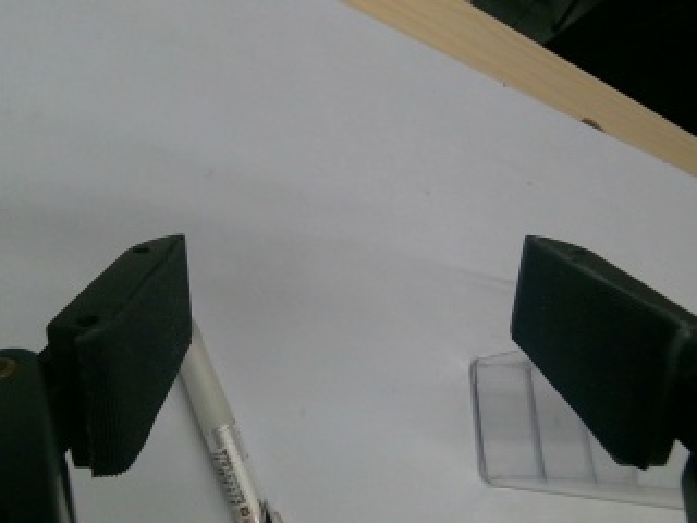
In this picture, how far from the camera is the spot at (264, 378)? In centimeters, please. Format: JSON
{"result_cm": 18.3}
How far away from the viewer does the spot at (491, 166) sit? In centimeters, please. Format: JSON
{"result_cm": 30.4}
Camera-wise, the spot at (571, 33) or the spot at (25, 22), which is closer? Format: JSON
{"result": "spot at (25, 22)"}
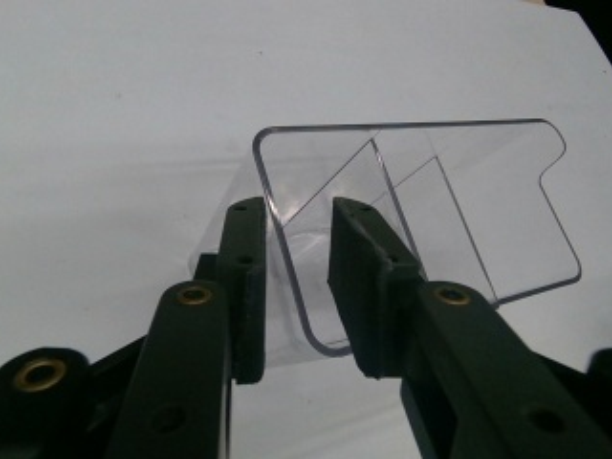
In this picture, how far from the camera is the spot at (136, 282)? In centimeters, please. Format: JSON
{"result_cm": 17.9}
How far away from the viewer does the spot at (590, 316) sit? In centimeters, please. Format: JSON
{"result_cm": 28.9}
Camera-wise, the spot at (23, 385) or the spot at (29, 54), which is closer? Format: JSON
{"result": "spot at (23, 385)"}
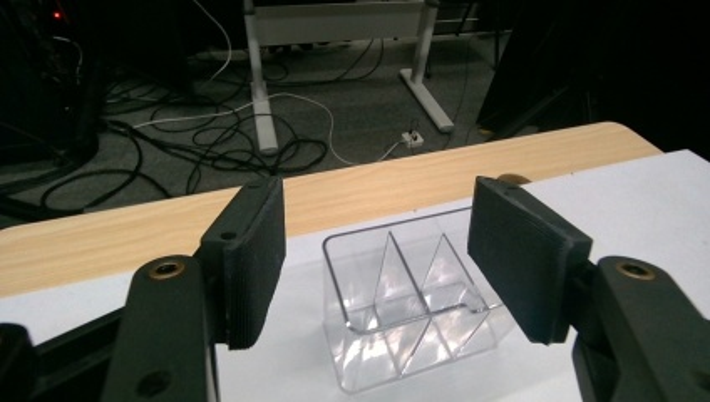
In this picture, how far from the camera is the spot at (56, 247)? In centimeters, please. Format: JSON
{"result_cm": 33.5}
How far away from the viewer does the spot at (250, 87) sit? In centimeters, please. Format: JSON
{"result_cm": 166.2}
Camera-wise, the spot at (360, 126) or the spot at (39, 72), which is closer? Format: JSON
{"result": "spot at (39, 72)"}
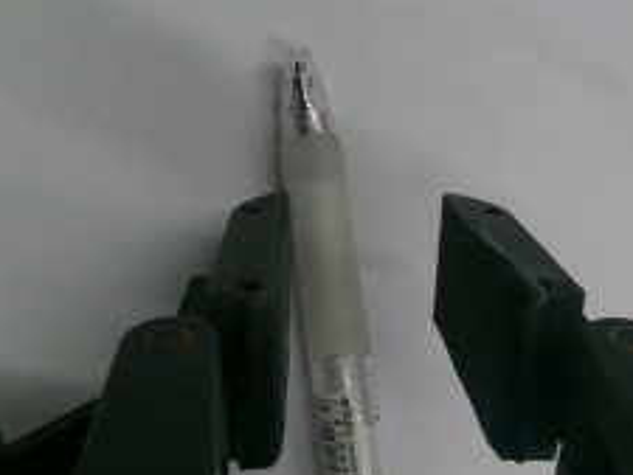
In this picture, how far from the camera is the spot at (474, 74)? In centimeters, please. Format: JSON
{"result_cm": 13.5}
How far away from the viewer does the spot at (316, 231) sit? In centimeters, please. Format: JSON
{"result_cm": 11.0}
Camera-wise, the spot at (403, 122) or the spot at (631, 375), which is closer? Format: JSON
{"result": "spot at (631, 375)"}
